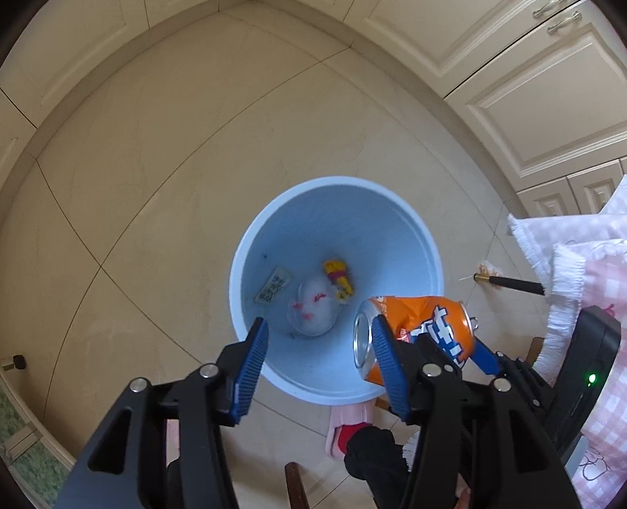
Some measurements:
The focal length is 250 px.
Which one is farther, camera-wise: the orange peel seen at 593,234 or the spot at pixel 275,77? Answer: Not visible.
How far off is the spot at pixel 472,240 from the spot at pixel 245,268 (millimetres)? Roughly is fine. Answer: 670
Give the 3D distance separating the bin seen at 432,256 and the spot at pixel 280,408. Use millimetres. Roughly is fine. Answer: 417
